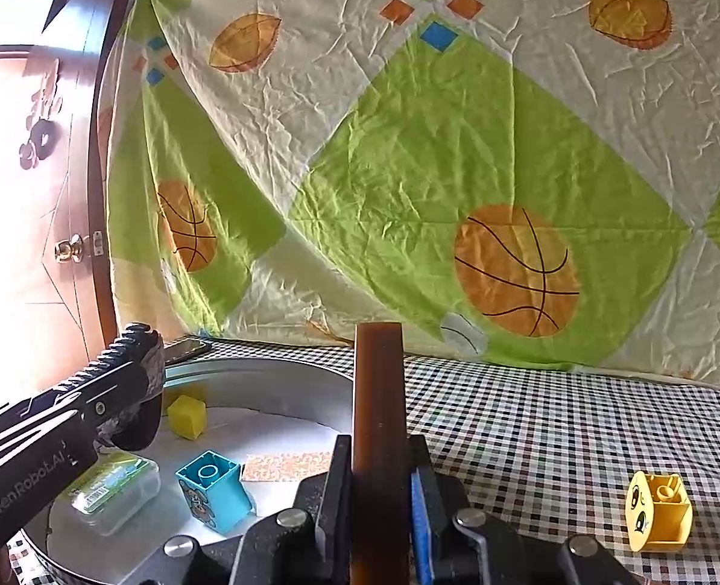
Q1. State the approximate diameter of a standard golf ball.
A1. A standard golf ball is about 43 millimetres in diameter.

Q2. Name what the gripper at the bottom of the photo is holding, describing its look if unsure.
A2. A long brown bar-shaped object

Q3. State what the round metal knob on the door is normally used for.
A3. Opening and closing the door

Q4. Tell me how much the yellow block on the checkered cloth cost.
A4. Can't tell from the photo

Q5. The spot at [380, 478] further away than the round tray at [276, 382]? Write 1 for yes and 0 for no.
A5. 0

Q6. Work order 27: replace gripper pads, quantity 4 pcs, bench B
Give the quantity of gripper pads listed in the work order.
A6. 4 pcs

